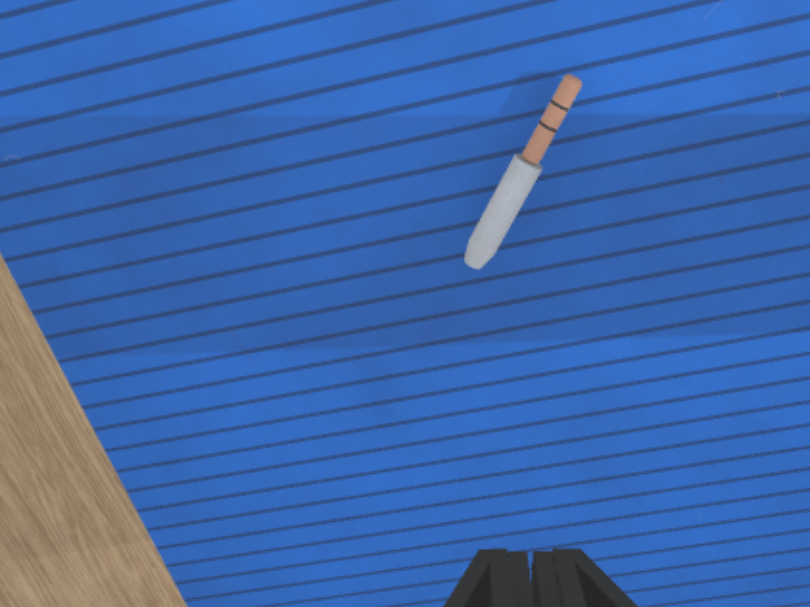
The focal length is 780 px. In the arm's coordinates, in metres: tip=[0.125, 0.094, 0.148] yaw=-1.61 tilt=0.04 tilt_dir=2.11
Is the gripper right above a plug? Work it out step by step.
Plug: at (519, 179)
Going straight down, the gripper lands at: (493, 156)
Offset right in the image ≈ 0.008 m
Offset up in the image ≈ -0.005 m
Image right, in the arm's axes = (cos(yaw), sin(yaw)) = (cos(-1.61), sin(-1.61)) = (-0.039, -0.999)
Image up, in the arm's axes = (-sin(yaw), cos(yaw)) = (0.999, -0.039)
Move = offset right × image right + offset up × image up = 0.008 × (-0.039, -0.999) + (-0.005) × (0.999, -0.039) = (-0.005, -0.008) m
Target = tip + move = (0.125, 0.094) + (-0.005, -0.008) = (0.120, 0.086) m
Length of the move = √((-0.005)² + (-0.008)²) = 0.009 m
Lined up (within 0.02 m)? 0.009 < 0.02, so yes
